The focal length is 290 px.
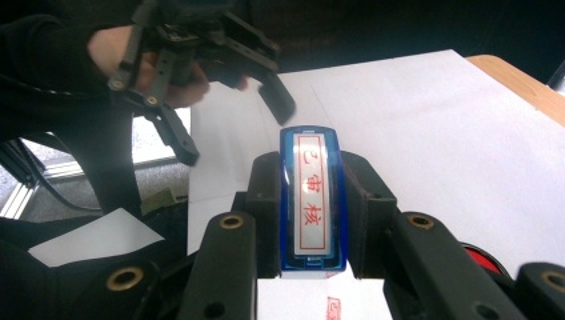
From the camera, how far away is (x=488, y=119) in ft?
1.32

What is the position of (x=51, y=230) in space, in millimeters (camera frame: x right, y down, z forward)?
(-275, 84, 343)

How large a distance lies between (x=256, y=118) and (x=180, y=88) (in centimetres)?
20.9

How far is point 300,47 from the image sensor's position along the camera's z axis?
46.52 inches

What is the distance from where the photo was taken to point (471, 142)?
0.38 metres

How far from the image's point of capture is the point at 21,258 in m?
0.27

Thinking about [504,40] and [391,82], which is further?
[504,40]

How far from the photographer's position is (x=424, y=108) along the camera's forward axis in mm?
428

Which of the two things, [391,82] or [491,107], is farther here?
[391,82]

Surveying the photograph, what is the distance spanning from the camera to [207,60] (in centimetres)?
23.5

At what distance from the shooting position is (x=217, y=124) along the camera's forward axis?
424 millimetres

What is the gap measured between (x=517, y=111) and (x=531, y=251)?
236mm

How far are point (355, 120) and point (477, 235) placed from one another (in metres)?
0.21

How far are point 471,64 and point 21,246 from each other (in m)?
0.69

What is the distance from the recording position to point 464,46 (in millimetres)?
1160

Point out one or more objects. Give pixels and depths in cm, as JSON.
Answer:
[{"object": "blue stamp", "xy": [311, 200], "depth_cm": 8.2}]

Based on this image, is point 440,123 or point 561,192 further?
point 440,123

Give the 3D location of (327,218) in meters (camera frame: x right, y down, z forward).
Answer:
(0.013, 0.016, 0.081)
